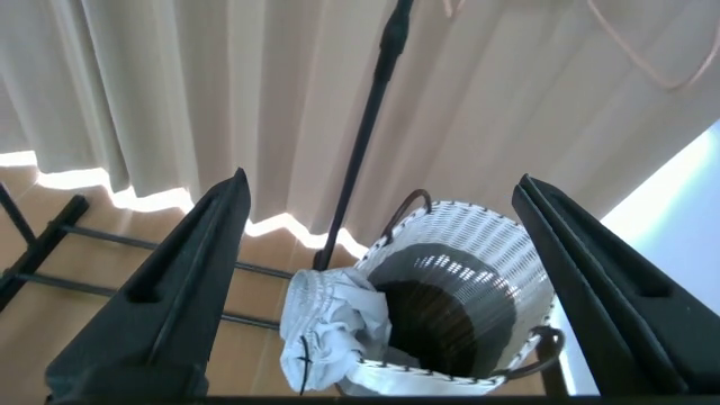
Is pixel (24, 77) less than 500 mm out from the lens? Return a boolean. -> False
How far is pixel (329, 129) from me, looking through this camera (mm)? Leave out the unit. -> 970
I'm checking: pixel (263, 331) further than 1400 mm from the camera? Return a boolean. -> False
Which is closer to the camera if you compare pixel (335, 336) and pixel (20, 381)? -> pixel (335, 336)
